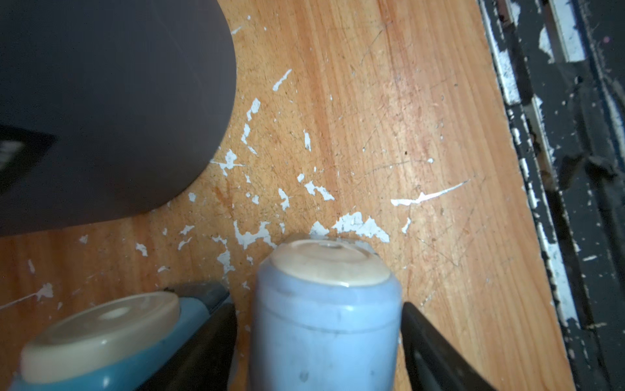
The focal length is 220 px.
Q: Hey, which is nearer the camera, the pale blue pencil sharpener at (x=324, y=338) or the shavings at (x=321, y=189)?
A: It looks like the pale blue pencil sharpener is nearer.
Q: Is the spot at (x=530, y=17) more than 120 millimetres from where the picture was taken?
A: yes
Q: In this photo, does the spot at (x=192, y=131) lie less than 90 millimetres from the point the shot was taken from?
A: no
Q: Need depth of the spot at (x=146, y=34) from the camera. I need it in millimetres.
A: Depth: 80 millimetres.
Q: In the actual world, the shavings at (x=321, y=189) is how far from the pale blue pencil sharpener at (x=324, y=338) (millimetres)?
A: Close to 94 millimetres.
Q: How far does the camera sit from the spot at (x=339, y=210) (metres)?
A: Close to 0.151 metres.
